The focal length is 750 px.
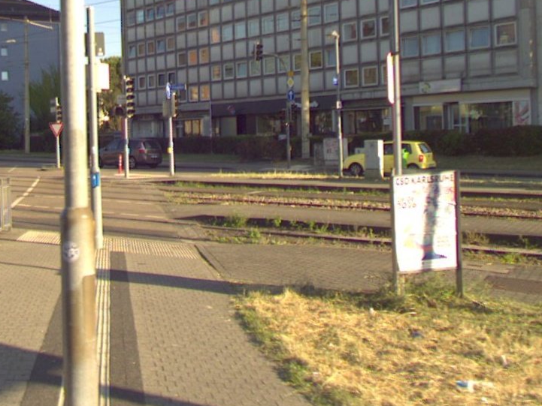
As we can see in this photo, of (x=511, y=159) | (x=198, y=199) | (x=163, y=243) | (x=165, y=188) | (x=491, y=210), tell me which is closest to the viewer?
(x=163, y=243)

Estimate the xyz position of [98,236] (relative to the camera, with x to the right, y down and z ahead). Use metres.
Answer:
(-2.85, 0.56, 12.28)

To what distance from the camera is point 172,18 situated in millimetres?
62139

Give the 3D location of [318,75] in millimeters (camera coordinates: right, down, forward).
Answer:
(3079, -8382, 51596)

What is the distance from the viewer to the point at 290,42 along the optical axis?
174ft

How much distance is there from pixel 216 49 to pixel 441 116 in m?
19.2

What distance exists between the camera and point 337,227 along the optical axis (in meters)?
13.4

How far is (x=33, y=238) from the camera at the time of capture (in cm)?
1150

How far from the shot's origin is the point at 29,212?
52.3 ft

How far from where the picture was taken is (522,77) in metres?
42.3

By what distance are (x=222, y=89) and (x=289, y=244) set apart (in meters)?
48.8

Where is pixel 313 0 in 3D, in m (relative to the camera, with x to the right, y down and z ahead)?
(2.81, -13.31, 51.34)

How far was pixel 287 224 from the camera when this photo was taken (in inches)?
551

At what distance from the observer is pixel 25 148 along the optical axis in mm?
66958

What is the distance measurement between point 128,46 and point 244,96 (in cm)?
1611

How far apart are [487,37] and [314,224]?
108ft

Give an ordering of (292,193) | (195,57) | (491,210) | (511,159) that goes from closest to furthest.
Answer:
(491,210)
(292,193)
(511,159)
(195,57)

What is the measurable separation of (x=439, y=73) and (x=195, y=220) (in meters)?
33.5

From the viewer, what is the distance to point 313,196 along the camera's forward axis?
67.1 ft

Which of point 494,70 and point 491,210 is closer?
point 491,210

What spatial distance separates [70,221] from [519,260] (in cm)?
839

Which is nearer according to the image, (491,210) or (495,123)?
(491,210)
